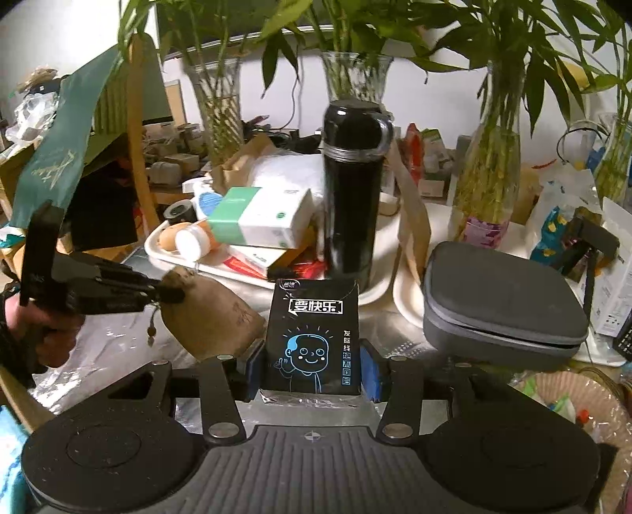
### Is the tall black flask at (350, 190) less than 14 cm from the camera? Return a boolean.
False

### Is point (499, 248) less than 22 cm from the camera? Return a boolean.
False

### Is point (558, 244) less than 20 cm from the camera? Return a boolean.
False

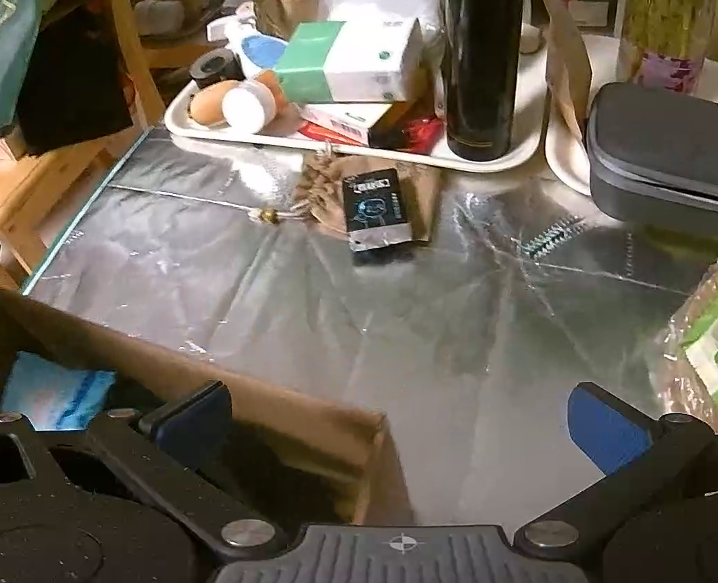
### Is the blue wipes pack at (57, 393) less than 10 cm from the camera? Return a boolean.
False

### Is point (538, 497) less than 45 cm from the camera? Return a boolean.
True

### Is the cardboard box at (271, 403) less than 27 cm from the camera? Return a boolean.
True

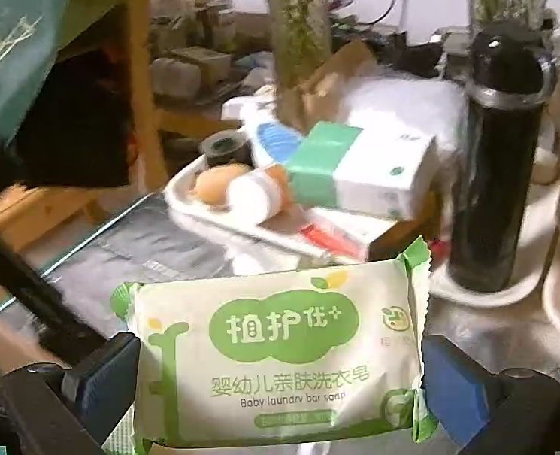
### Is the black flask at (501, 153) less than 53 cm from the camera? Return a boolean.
True

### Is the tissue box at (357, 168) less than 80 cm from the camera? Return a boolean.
True

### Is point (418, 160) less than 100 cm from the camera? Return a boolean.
True

